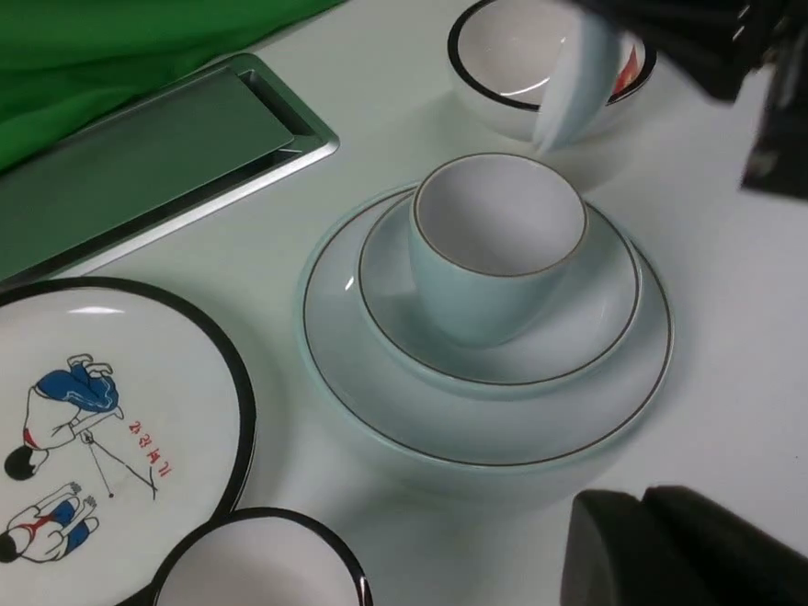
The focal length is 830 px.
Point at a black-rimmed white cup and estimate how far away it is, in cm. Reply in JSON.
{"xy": [264, 596], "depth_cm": 32.4}
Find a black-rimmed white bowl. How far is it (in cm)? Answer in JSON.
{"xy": [505, 35], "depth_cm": 49.3}
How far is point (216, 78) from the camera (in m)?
0.551
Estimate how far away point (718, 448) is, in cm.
37.7
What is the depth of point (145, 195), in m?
0.492
